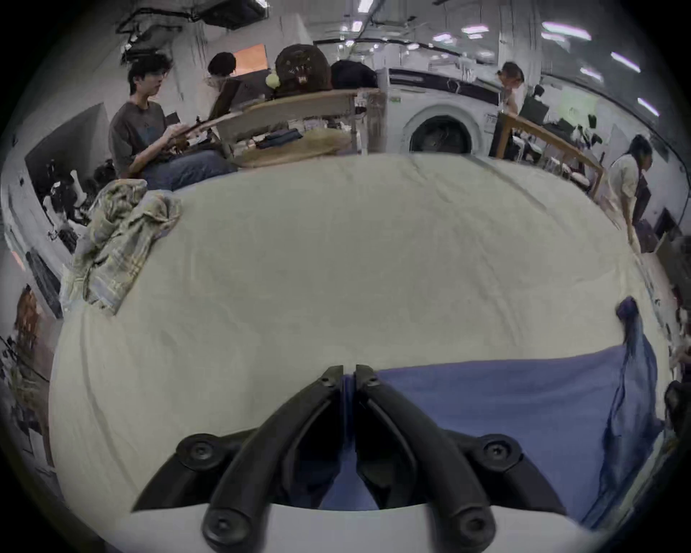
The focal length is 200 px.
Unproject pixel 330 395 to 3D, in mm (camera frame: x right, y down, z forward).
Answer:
(-7, 54, 84)

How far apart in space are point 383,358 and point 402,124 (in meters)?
0.877

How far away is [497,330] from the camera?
160 mm

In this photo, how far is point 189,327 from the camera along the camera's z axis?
17.5 cm

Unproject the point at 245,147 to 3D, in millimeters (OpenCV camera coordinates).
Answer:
(-721, -925, 1159)

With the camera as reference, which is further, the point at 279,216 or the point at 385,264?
the point at 279,216

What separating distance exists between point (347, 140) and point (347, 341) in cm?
115.7

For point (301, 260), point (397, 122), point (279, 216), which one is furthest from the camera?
point (397, 122)

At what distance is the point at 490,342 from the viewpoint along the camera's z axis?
15.5 cm

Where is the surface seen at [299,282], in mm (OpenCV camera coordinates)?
(-48, 6, 207)

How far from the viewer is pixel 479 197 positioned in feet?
1.008

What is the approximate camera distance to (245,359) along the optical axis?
0.157m

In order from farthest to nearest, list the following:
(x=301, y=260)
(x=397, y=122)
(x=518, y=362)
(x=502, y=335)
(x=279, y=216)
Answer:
(x=397, y=122) > (x=279, y=216) > (x=301, y=260) > (x=502, y=335) > (x=518, y=362)

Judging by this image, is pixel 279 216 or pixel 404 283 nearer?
pixel 404 283

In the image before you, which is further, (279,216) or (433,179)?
(433,179)

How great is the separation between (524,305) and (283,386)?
0.849 feet

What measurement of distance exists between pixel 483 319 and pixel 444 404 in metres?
0.096

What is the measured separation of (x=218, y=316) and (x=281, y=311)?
72 millimetres

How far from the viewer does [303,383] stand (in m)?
0.146

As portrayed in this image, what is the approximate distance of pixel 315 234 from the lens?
253 millimetres

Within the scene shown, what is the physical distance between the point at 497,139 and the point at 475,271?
1002 mm

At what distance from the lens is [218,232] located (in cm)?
27.2

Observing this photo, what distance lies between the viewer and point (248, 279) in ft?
0.696
